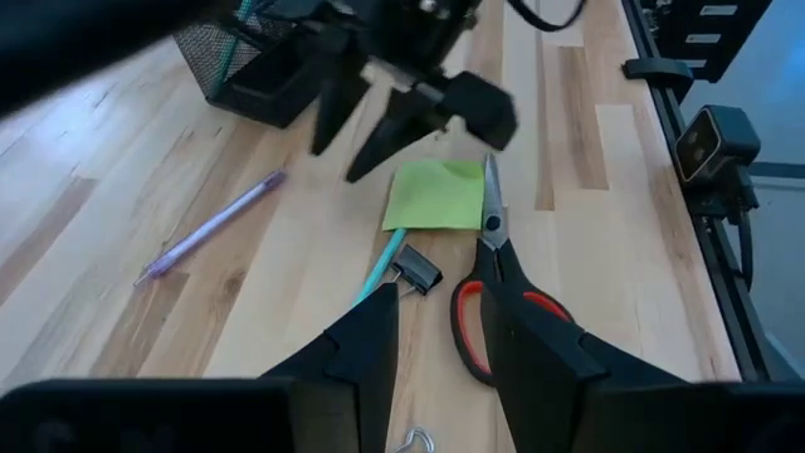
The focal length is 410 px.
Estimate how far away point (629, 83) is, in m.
0.406
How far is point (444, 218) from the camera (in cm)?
30.9
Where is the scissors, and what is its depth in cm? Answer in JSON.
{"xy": [496, 268], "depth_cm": 28.4}
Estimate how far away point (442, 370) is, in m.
0.250
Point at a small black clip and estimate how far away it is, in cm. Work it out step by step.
Position in the image: (411, 264)
Opposite edges: (399, 254), (434, 285)
Size in pixels = √((434 − 399)² + (285 − 254)²) = 47 px
True size ≈ 3.4 cm
Depth = focal length × true size ÷ size in pixels = 410 × 3.4 ÷ 47 = 29.7 cm
